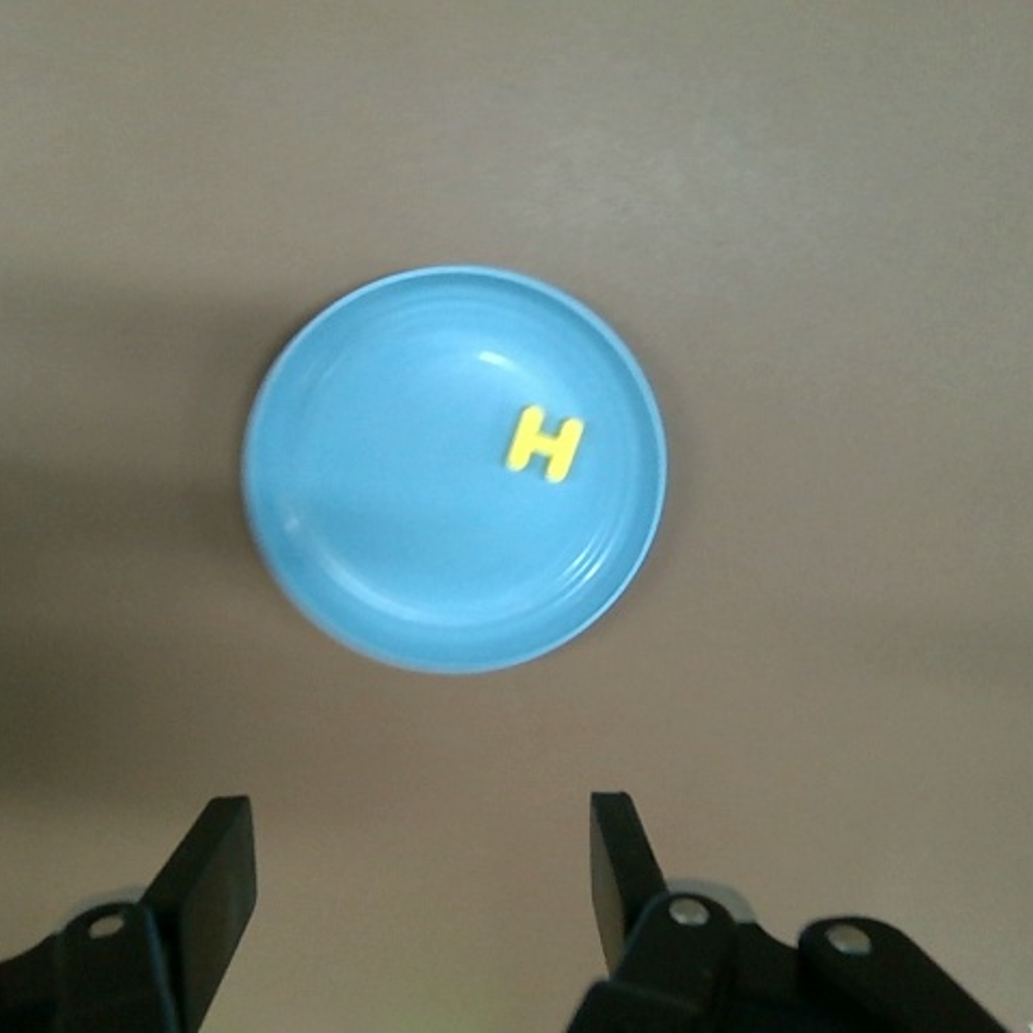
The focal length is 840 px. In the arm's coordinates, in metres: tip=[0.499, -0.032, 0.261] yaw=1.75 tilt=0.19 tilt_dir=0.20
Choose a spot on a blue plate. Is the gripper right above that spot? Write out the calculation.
Blue plate: at (455, 457)
Where the gripper would land: (445, 482)
Offset right in the image ≈ 0.005 m
Offset up in the image ≈ 0.012 m
Image right, in the arm's axes = (cos(yaw), sin(yaw)) = (cos(1.75), sin(1.75)) = (-0.178, 0.984)
Image up, in the arm's axes = (-sin(yaw), cos(yaw)) = (-0.984, -0.178)
Move = offset right × image right + offset up × image up = 0.005 × (-0.178, 0.984) + 0.012 × (-0.984, -0.178) = (-0.013, 0.003) m
New position = tip + move = (0.499, -0.032) + (-0.013, 0.003) = (0.486, -0.029) m
Distance to move = √((-0.013)² + 0.003²) = 0.013 m
Lined up (within 0.02 m)? 0.013 < 0.02, so yes
